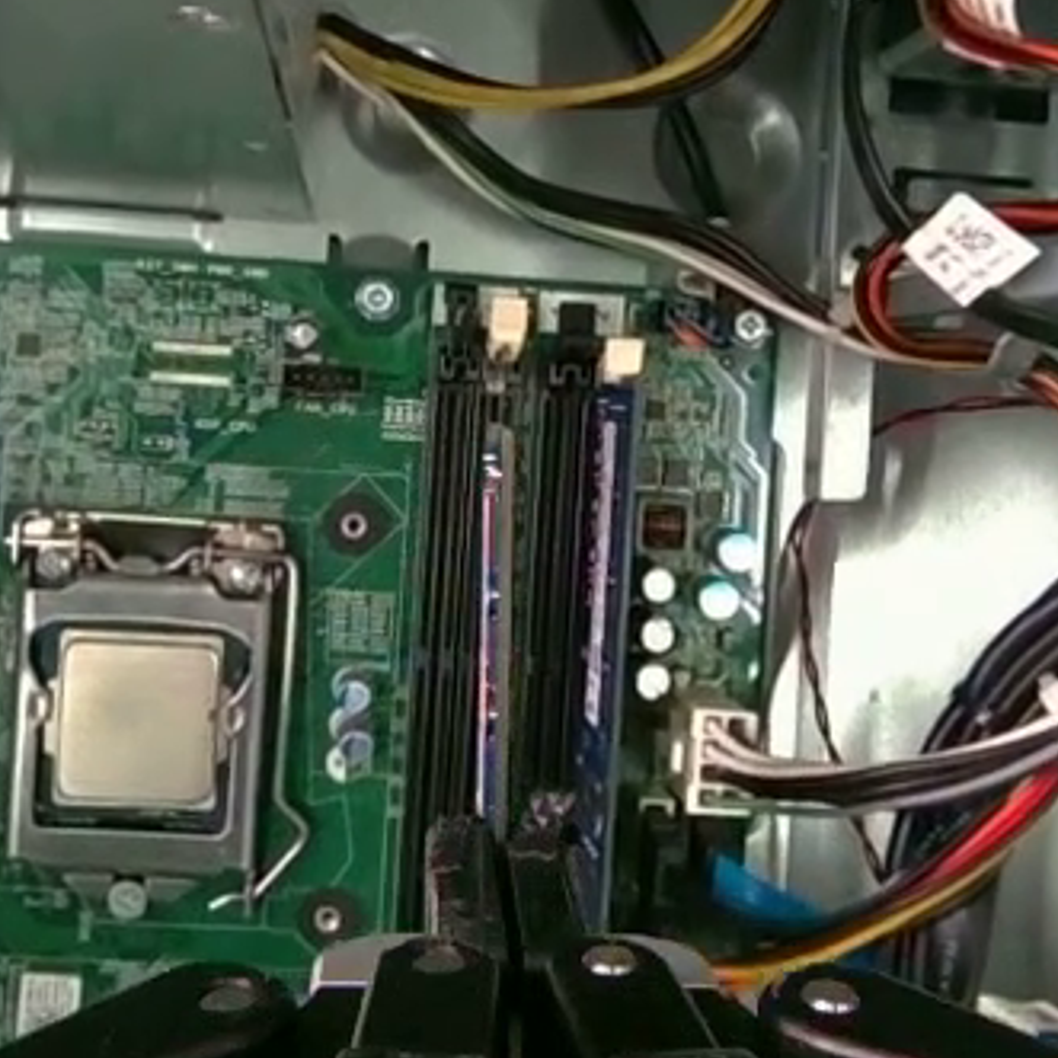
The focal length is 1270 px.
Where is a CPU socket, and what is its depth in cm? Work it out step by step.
Position in the image: (158, 621)
Endpoints: (154, 879), (158, 518)
Size in the image = √((158 - 154)² + (879 - 518)²) = 361 px
Physical size ≈ 6.7 cm
Distance = focal length · physical size / size in the image = 1270 · 6.7 / 361 = 23.6 cm
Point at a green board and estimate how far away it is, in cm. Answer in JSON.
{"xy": [110, 381], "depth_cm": 24.0}
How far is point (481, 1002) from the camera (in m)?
0.10
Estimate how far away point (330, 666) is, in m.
0.24
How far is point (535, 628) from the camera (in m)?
0.24
